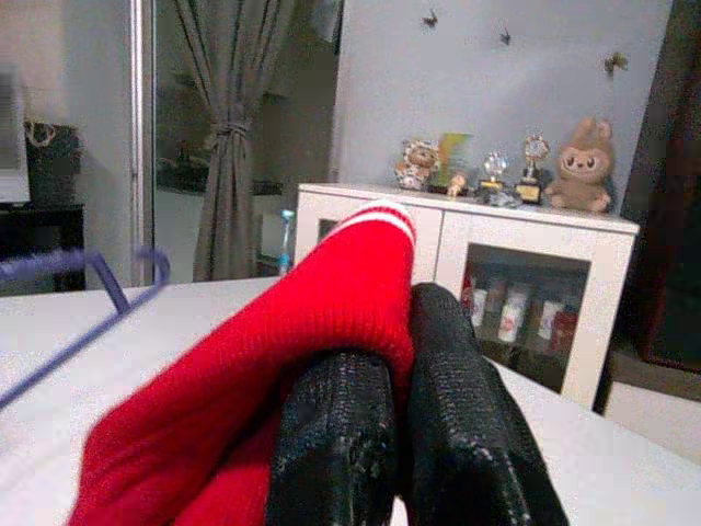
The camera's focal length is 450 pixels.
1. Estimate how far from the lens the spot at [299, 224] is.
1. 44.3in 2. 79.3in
1.
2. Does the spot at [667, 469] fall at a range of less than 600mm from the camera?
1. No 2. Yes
2.
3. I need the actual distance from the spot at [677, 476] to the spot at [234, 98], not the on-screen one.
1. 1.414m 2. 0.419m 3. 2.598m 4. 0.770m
1.
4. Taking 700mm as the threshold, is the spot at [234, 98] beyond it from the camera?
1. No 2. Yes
2.
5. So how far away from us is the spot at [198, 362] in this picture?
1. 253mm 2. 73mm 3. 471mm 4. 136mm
2.
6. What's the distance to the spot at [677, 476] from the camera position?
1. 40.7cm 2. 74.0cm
1.
